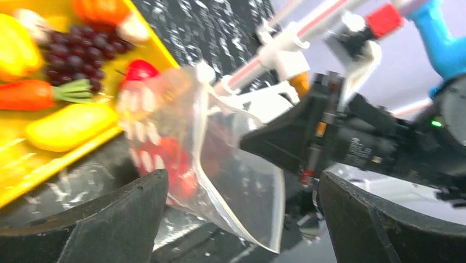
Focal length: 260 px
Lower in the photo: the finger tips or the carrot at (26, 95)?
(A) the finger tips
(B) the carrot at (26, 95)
(A)
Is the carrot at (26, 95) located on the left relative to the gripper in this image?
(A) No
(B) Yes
(B)
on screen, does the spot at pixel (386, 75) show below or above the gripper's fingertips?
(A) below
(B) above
(B)
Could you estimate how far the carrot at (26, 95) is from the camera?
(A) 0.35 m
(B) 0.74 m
(A)
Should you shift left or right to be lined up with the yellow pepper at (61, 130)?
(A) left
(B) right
(A)
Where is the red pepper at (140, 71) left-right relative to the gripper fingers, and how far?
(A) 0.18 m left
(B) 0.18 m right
(A)
